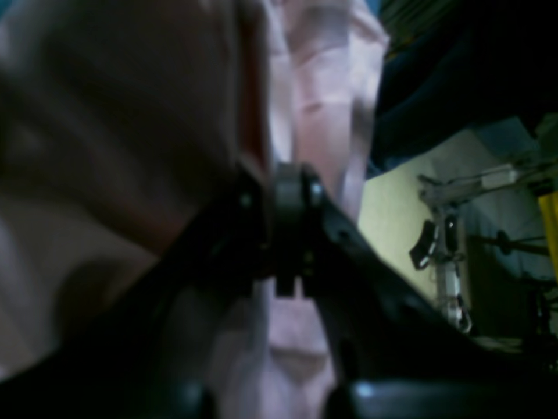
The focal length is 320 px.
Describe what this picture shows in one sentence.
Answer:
A blurry close-up shows a dark gripper in front of pale pinkish fabric, with a dark blue-black shape at the upper right and a pale floor with metallic-looking parts behind it.
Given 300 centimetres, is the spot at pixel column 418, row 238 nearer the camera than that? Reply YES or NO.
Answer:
YES.
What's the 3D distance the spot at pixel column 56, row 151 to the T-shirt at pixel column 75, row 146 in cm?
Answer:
0.6 centimetres.
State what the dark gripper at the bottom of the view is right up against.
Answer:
pale pinkish fabric
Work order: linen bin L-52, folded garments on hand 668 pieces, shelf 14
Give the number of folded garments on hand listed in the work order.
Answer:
668 pieces
